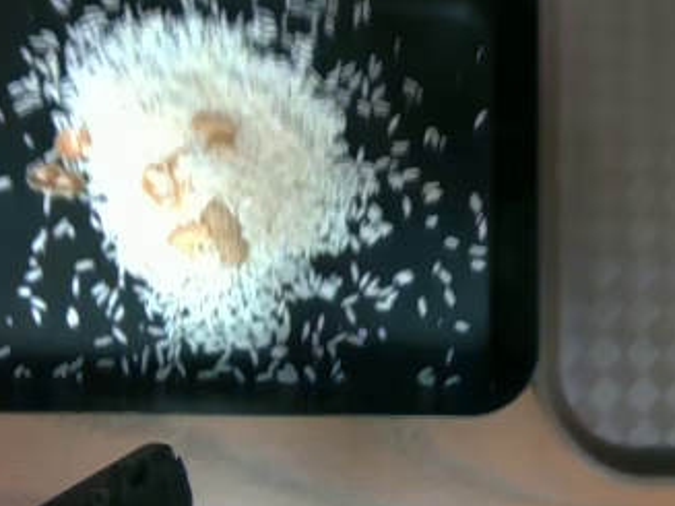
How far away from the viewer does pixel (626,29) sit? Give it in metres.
0.292
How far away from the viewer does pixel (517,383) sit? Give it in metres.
0.234
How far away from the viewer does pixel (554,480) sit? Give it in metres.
0.266
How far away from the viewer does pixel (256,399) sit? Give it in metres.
0.266
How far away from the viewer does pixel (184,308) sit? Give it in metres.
0.274
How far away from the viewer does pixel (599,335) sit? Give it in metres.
0.272
